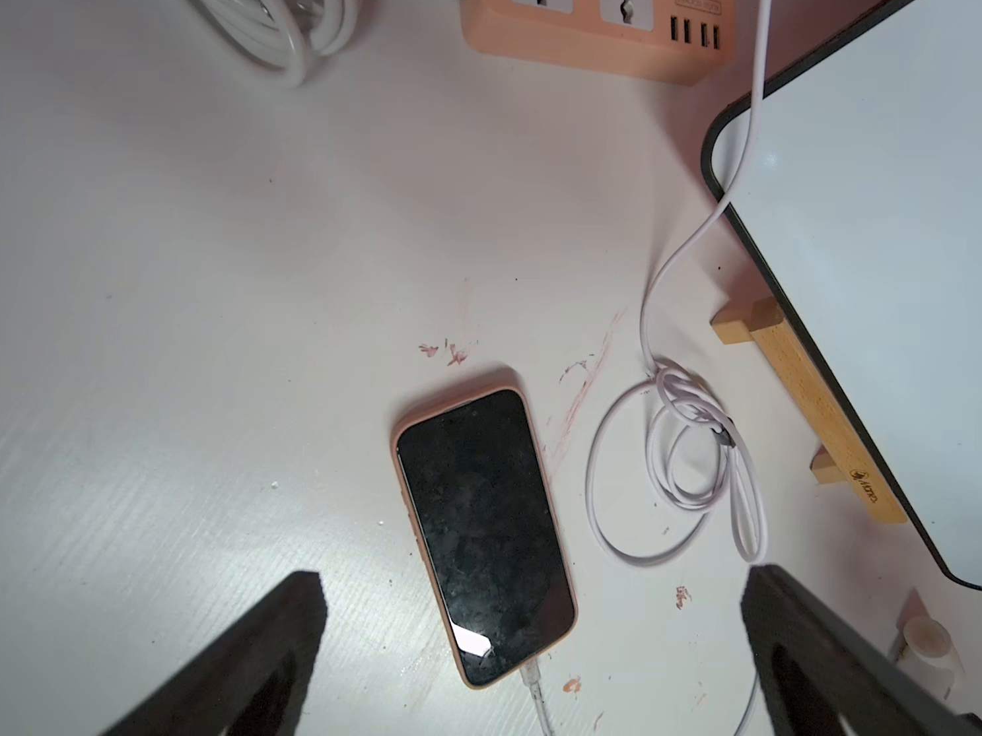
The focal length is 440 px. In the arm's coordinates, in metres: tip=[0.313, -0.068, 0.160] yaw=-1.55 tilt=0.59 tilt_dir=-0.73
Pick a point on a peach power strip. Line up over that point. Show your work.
Peach power strip: at (592, 18)
Spot straight below the gripper: (418, 431)
Offset right in the image ≈ 0.086 m
Offset up in the image ≈ 0.194 m
Image right, in the arm's axes = (cos(yaw), sin(yaw)) = (cos(-1.55), sin(-1.55)) = (0.021, -1.000)
Image up, in the arm's axes = (-sin(yaw), cos(yaw)) = (1.000, 0.021)
Move = offset right × image right + offset up × image up = 0.086 × (0.021, -1.000) + 0.194 × (1.000, 0.021) = (0.196, -0.082) m
Target = tip + move = (0.313, -0.068) + (0.196, -0.082) = (0.509, -0.150) m
Length of the move = √(0.196² + (-0.082)²) = 0.212 m
Lined up already (within 0.02 m)? 0.212 ≥ 0.02, so no
